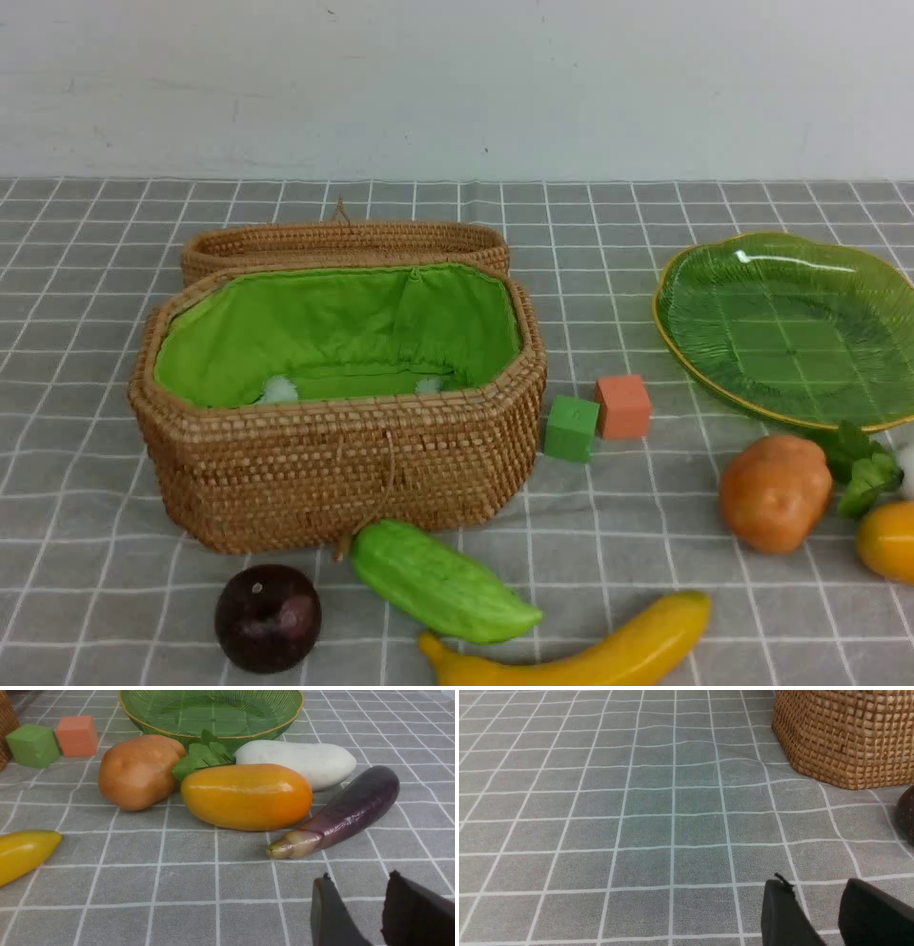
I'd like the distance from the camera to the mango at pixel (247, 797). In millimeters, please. 267mm
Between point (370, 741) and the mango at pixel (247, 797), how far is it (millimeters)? 265mm
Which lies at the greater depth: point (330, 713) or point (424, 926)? point (330, 713)
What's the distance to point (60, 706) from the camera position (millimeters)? 491mm
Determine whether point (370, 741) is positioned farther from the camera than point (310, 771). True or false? true
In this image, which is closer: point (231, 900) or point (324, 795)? point (231, 900)
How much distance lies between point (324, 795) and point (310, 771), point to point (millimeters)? 37mm
